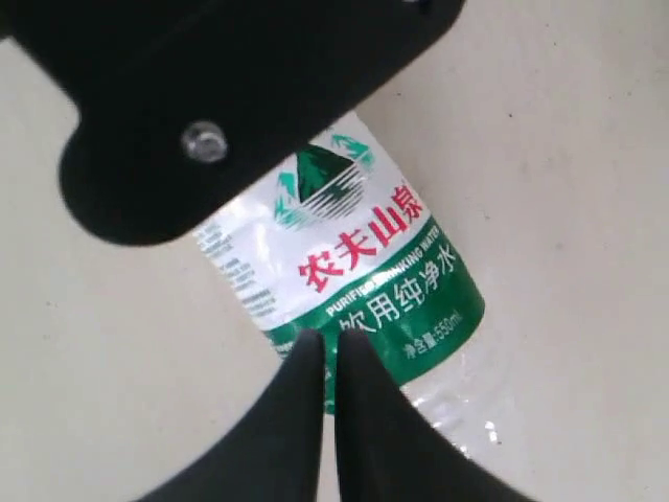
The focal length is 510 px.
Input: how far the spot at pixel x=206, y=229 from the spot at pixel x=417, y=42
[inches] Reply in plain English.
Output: roughly 4 in
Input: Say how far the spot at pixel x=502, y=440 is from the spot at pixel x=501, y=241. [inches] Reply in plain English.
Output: Approximately 3 in.
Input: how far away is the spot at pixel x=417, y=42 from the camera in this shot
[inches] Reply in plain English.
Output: That's 4 in.
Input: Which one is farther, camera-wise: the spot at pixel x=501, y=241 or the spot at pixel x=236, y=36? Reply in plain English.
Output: The more distant is the spot at pixel x=501, y=241.
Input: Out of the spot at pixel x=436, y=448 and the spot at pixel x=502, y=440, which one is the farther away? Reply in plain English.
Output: The spot at pixel x=502, y=440 is further.
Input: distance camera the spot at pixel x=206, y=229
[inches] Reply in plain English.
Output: Depth: 7 in.
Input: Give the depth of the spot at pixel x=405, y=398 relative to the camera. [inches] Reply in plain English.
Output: About 3 in.
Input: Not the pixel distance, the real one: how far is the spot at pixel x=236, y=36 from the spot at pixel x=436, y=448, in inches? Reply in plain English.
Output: 3 in or so.
